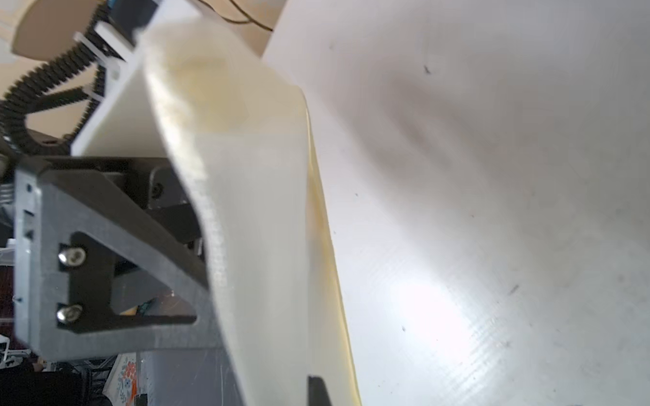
closest to lens, the spot at (556,278) or the spot at (82,293) - The spot at (82,293)
camera-nearest of the spot at (63,301) and the spot at (509,230) - The spot at (63,301)
distance from camera to the spot at (464,258) - 234 millimeters
viewer distance to the spot at (600,232) - 186 millimeters
the spot at (609,372) distance from viewpoint - 172 millimeters
